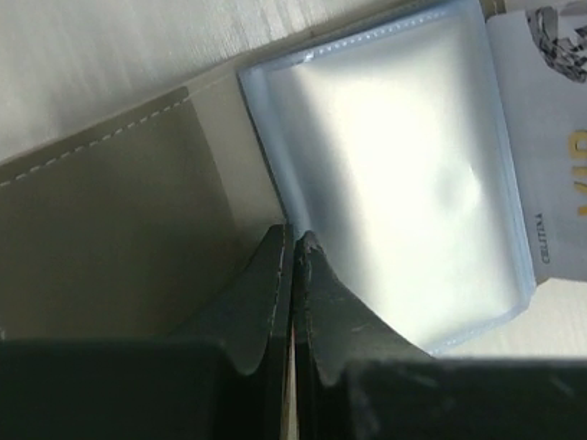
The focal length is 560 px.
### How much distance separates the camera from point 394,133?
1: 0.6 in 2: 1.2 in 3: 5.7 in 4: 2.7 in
3

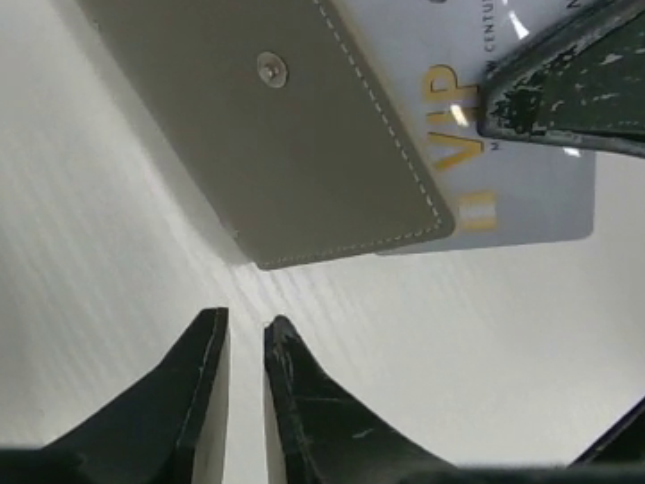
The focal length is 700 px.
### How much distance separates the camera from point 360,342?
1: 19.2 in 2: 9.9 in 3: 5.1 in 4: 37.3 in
2

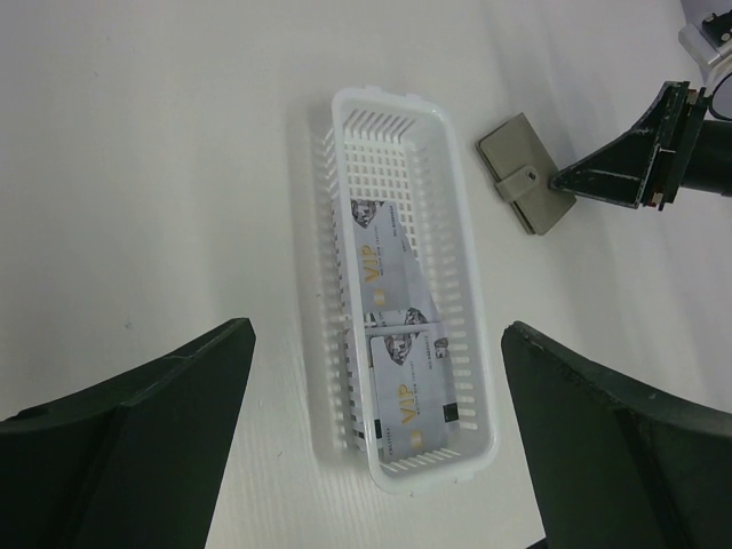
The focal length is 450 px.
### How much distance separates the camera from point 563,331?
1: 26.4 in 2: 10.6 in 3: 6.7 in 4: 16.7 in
4

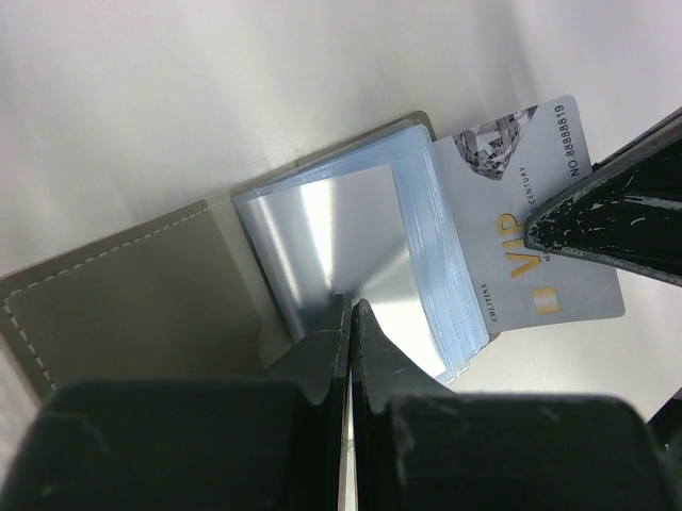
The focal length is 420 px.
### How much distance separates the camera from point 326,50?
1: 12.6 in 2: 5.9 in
2

